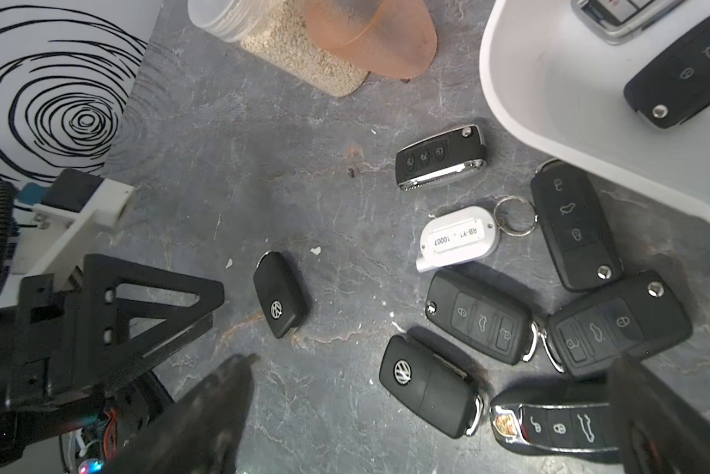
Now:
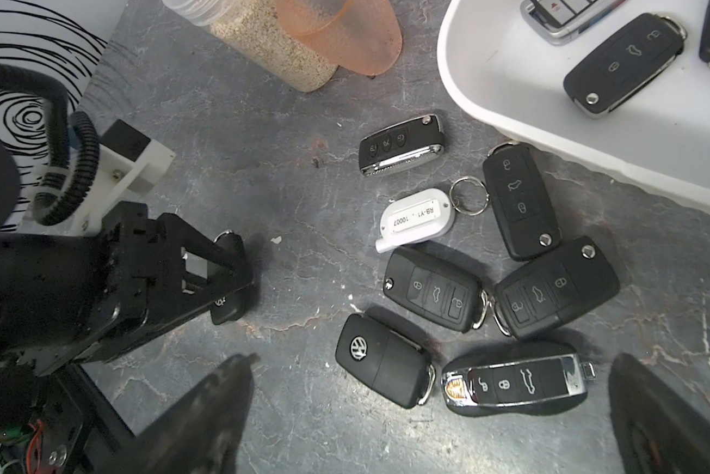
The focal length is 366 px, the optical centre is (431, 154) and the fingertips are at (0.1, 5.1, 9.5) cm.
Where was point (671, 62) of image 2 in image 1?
out of view
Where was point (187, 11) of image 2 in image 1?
[215, 29]
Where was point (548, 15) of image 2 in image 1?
[604, 11]
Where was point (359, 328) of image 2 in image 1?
[403, 351]
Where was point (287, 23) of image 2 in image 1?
[316, 31]
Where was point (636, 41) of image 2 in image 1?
out of view
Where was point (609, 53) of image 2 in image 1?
[681, 57]
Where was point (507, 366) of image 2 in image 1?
[562, 409]
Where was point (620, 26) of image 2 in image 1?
[694, 24]
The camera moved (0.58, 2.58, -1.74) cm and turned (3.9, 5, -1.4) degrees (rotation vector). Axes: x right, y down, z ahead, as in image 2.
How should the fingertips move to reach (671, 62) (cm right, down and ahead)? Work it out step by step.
In image 1: out of view, so can't triangulate
Depth: about 21.5 cm
Right of the camera: about 14.1 cm
Down from the camera: about -5.0 cm
Offset = (right, down, depth) - fingertips = (14.1, -5.0, 21.5) - (0.1, 5.1, 9.5) = (14.0, -10.1, 12.0) cm
Would the fingertips close on that exact spot? no
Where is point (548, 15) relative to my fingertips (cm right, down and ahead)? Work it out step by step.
In image 1: (604, 11)
Lens distortion: small
Without the rotation = (604, 11) rotated by (-3.9, -5, 1.4) degrees = (566, 47)
Parallax in y = 47 - 15 = 32 px
Pixels from centre = 47 - 154 = -107 px
Depth = (focal length * move down - pixels from centre * move ahead) / parallax = (366 * 2.58 - (-107) * (-1.74)) / 32 = (944.28 - 186.18) / 32 = 758.1 / 32 = 23.7 cm
Right of the camera: about 7.6 cm
Down from the camera: about -8.4 cm
Offset = (right, down, depth) - fingertips = (7.6, -8.4, 23.7) - (0.1, 5.1, 9.5) = (7.5, -13.5, 14.2) cm
Would the fingertips close on that exact spot? no
